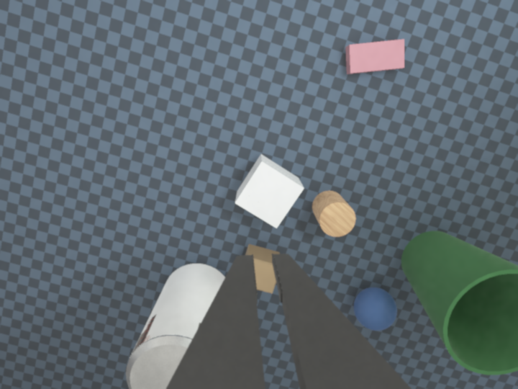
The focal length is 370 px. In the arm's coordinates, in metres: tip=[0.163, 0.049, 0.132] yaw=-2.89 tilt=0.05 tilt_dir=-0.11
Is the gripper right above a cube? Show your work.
Cube: pixel (268, 191)
Where the gripper would land: (259, 187)
Offset right in the image ≈ 0.008 m
Offset up in the image ≈ -0.004 m
Image right, in the arm's axes = (cos(yaw), sin(yaw)) = (cos(-2.89), sin(-2.89)) = (-0.969, -0.249)
Image up, in the arm's axes = (-sin(yaw), cos(yaw)) = (0.249, -0.969)
Move = offset right * image right + offset up * image up = 0.008 * (-0.969, -0.249) + (-0.004) * (0.249, -0.969) = (-0.009, 0.002) m
Goal = tip + move = (0.163, 0.049) + (-0.009, 0.002) = (0.154, 0.051) m
Length of the move = sqrt((-0.009)^2 + 0.002^2) = 0.009 m
Lined up (within 0.02 m)? 0.009 < 0.02, so yes
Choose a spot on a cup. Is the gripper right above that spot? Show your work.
Cup: pixel (478, 310)
Where the gripper would land: (259, 187)
Offset right in the image ≈ 0.190 m
Offset up in the image ≈ -0.110 m
Image right, in the arm's axes = (cos(yaw), sin(yaw)) = (cos(-2.89), sin(-2.89)) = (-0.969, -0.249)
Image up, in the arm's axes = (-sin(yaw), cos(yaw)) = (0.249, -0.969)
Move = offset right * image right + offset up * image up = 0.190 * (-0.969, -0.249) + (-0.110) * (0.249, -0.969) = (-0.211, 0.059) m
Goal = tip + move = (0.163, 0.049) + (-0.211, 0.059) = (-0.048, 0.108) m
Length of the move = sqrt((-0.211)^2 + 0.059^2) = 0.219 m
Lined up (within 0.02 m)? 0.219 >= 0.02, so no
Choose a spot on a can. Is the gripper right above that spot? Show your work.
Can: pixel (172, 325)
Where the gripper would land: (259, 187)
Offset right in the image ≈ -0.063 m
Offset up in the image ≈ -0.084 m
Image right, in the arm's axes = (cos(yaw), sin(yaw)) = (cos(-2.89), sin(-2.89)) = (-0.969, -0.249)
Image up, in the arm's axes = (-sin(yaw), cos(yaw)) = (0.249, -0.969)
Move = offset right * image right + offset up * image up = -0.063 * (-0.969, -0.249) + (-0.084) * (0.249, -0.969) = (0.040, 0.097) m
Goal = tip + move = (0.163, 0.049) + (0.040, 0.097) = (0.203, 0.146) m
Length of the move = sqrt(0.040^2 + 0.097^2) = 0.105 m
Lined up (within 0.02 m)? 0.105 >= 0.02, so no
